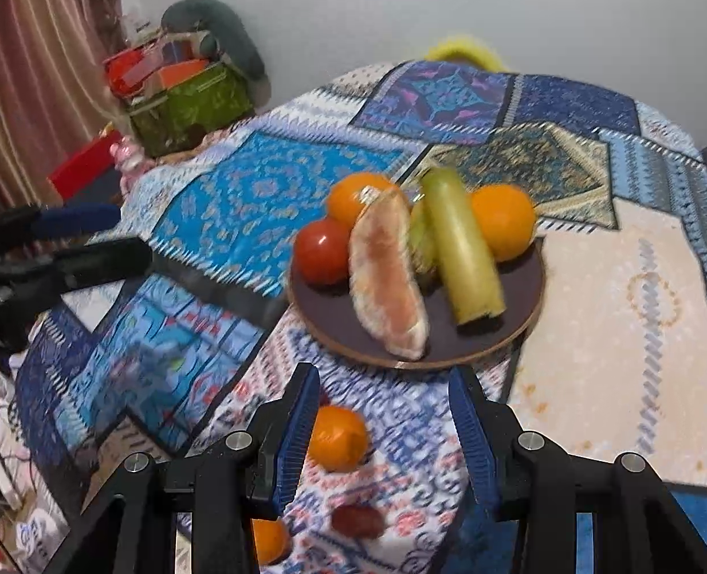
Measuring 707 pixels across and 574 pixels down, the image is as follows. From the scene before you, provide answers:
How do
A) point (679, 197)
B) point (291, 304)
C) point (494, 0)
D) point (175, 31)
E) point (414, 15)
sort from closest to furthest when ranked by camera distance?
point (291, 304)
point (679, 197)
point (494, 0)
point (414, 15)
point (175, 31)

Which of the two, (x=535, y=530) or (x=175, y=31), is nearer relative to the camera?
(x=535, y=530)

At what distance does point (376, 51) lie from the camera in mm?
1167

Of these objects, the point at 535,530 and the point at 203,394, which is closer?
the point at 535,530

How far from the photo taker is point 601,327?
8.02 inches

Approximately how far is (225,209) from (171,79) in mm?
1238

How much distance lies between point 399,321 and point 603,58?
1.29 meters

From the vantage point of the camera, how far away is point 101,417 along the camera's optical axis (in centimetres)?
21.2

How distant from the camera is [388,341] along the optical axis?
0.676 feet

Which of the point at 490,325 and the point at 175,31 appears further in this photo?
the point at 175,31

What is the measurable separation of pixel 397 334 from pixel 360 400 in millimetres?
48

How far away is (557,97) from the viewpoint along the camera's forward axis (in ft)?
1.37

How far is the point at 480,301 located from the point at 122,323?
0.31 meters

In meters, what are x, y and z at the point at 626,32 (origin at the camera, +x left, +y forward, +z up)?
(-0.881, 0.673, 0.859)

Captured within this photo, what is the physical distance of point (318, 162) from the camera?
431 mm

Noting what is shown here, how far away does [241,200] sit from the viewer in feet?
1.22

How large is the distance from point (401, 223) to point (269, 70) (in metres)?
1.58

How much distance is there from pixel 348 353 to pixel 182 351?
0.478ft

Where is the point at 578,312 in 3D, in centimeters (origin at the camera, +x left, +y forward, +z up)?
(-16.1, 21.7, -1.8)

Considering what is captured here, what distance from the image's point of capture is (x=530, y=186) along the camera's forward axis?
1.086 ft

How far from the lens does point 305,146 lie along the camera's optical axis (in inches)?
18.02

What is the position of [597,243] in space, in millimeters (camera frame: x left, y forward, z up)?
(-209, 252, 39)

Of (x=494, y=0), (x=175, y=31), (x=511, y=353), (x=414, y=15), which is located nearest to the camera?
(x=511, y=353)
